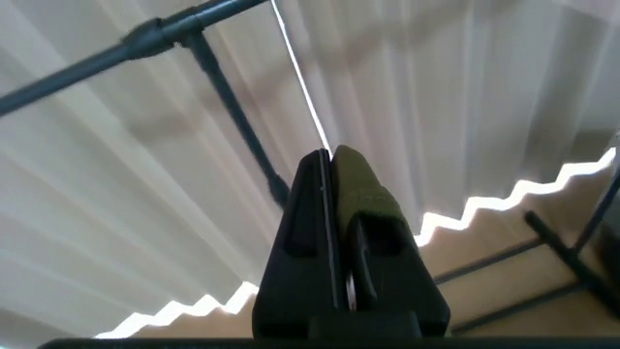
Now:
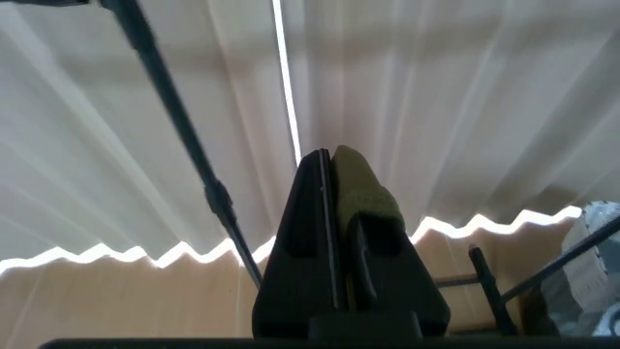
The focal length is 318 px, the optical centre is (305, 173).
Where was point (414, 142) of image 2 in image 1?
[432, 121]
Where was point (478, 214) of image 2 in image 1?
[519, 180]
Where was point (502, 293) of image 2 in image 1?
[570, 246]
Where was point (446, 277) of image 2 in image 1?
[510, 247]
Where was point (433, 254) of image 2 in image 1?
[489, 230]
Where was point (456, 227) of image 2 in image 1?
[503, 198]
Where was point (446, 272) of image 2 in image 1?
[508, 243]
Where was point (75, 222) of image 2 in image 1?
[149, 282]
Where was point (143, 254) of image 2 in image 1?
[216, 303]
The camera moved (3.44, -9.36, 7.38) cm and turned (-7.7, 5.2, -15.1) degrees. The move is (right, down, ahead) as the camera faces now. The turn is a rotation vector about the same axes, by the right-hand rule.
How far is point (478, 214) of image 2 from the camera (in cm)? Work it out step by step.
In image 1: (519, 180)
Lens distortion: small
Without the rotation = (519, 180) rotated by (7.7, -5.2, 15.1) degrees = (476, 187)
Shift in y = 187 − 214 = -27 px
Pixels from centre = 187 − 173 = 14 px
Depth = (focal length × move down − pixels from centre × move ahead) / shift = (318 × (-9.36) − 14 × 7.38) / (-27) = (-2976.48 − 103.32) / (-27) = -3079.8 / (-27) = 114.1 cm
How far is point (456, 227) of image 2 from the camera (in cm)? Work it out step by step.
In image 1: (503, 198)
Lens distortion: small
Without the rotation = (503, 198) rotated by (7.7, -5.2, 15.1) degrees = (456, 200)
Shift in y = 200 − 227 = -27 px
Pixels from centre = 200 − 173 = 27 px
Depth = (focal length × move down − pixels from centre × move ahead) / shift = (318 × (-9.36) − 27 × 7.38) / (-27) = (-2976.48 − 199.26) / (-27) = -3175.74 / (-27) = 117.6 cm
